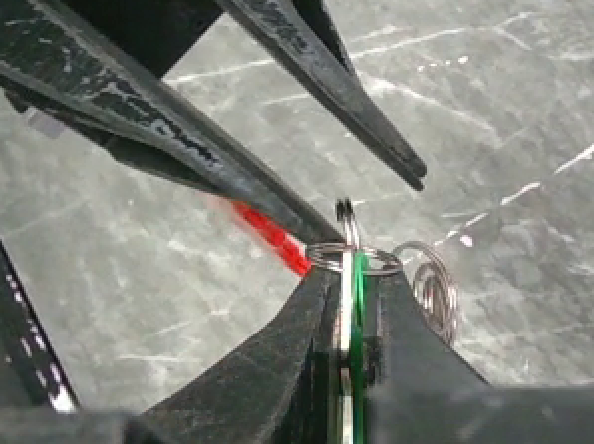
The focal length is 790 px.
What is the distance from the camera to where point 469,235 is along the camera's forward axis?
1.635ft

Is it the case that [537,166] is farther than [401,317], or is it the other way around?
[537,166]

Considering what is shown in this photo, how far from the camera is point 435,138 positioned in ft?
1.695

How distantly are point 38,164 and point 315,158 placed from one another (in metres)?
0.180

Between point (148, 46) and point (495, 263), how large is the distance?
34.9 centimetres

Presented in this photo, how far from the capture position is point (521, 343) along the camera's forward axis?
479mm

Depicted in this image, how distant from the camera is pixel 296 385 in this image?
8.8 cm

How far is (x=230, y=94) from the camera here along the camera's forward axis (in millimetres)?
535

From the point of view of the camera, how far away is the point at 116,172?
1.724ft

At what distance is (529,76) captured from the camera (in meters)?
0.523

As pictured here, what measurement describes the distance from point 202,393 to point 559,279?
437 mm

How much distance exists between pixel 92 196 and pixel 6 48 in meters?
0.384

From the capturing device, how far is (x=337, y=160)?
1.698 ft

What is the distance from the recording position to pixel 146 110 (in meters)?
0.151

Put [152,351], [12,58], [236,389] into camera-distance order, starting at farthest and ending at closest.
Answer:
[152,351]
[12,58]
[236,389]

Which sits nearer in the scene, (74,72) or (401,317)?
(401,317)

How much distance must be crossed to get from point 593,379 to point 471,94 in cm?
20.2

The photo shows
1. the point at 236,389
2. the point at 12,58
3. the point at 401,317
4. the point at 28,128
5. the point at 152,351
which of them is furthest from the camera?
the point at 28,128

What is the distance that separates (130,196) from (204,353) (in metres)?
0.113

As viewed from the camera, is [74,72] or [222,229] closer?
[74,72]

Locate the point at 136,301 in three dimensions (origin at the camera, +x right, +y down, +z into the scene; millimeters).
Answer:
(-98, 49, 503)

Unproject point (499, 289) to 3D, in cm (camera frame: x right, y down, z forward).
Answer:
(12.8, 4.3, 48.8)

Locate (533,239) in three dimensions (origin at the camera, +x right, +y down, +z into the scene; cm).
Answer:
(15.3, 1.2, 49.4)
